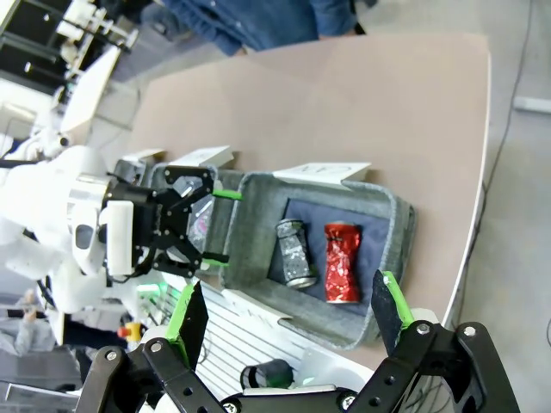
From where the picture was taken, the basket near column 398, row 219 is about 39 centimetres away.
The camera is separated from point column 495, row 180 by 102 centimetres.
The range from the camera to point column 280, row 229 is 56 centimetres.
